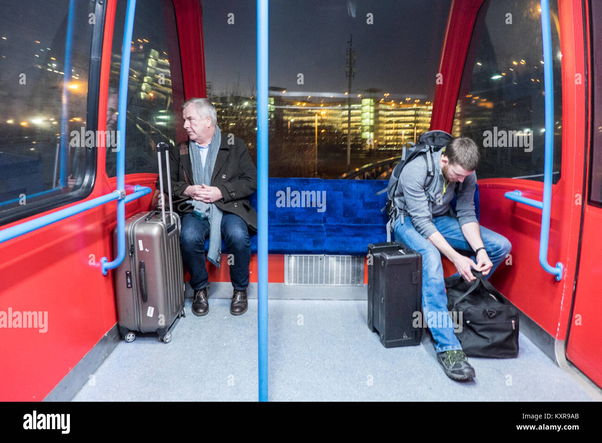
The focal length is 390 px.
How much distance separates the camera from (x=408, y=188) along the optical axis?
2385 millimetres

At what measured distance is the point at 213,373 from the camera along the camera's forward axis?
1.99 metres

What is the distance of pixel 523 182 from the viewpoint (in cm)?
248

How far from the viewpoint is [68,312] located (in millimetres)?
1792

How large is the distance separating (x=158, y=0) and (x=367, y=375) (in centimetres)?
321

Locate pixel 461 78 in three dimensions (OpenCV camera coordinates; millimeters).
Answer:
(1477, -1311, 3539)

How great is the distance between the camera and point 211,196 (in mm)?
2695

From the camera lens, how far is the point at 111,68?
2221mm

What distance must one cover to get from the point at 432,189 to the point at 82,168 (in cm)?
203

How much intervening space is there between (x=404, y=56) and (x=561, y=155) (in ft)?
6.48

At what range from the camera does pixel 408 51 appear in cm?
360

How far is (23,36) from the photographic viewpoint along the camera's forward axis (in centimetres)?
157

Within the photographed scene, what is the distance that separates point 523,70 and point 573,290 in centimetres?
151

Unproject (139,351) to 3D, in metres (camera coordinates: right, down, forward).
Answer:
(-0.93, 0.75, 2.22)

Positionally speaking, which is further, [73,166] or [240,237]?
[240,237]

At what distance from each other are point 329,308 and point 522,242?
1364 mm

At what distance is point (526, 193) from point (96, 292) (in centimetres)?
260

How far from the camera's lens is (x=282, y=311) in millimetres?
2770

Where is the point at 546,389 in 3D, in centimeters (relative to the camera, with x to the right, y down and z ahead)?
(120, 82, 188)
